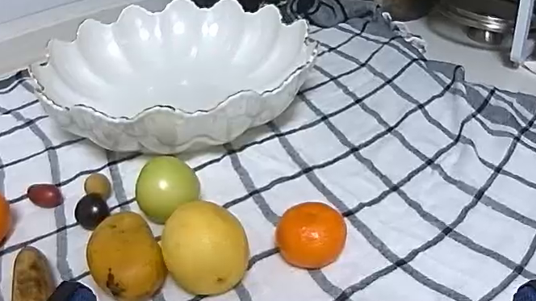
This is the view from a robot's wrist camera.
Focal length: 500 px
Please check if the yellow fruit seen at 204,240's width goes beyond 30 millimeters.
yes

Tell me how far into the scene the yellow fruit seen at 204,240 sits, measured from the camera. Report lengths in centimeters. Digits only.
28.4

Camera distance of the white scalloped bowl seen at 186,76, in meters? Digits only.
0.550

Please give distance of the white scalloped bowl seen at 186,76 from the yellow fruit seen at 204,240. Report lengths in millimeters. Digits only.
305

